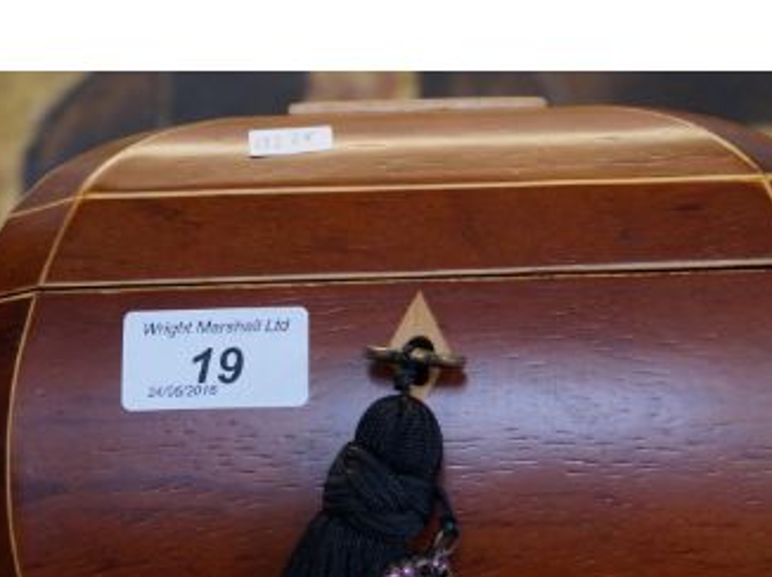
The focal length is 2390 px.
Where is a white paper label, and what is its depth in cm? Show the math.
Location: (214, 358)
Endpoints: (121, 362), (306, 353)
Size in pixels = sqrt((306 - 121)^2 + (362 - 353)^2) = 185 px
Real size: about 3.7 cm
Depth = focal length * real size / size in pixels = 2390 * 3.7 / 185 = 47.8 cm
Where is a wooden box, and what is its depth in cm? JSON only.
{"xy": [562, 424], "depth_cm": 46.9}
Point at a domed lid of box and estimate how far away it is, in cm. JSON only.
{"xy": [425, 202], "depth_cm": 48.2}
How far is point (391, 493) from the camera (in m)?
0.46
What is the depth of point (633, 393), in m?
0.47
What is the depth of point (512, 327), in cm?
47.3
